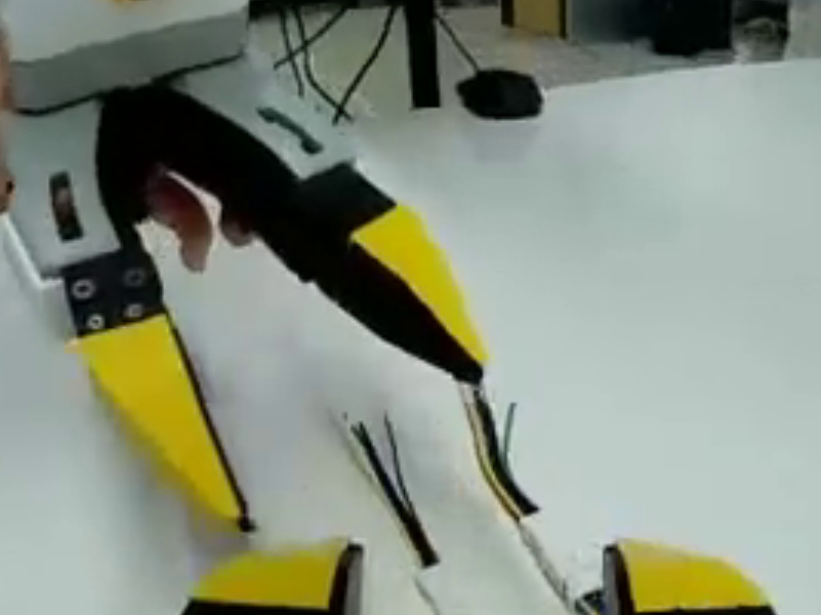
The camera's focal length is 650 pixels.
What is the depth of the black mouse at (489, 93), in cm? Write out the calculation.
True size: about 7.7 cm
Endpoints: (459, 93), (542, 93)
Size in pixels = 542 - 459 = 83 px
Depth = focal length * true size / size in pixels = 650 * 7.7 / 83 = 60.3 cm
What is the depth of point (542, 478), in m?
0.21
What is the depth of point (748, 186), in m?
0.41
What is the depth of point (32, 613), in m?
0.15
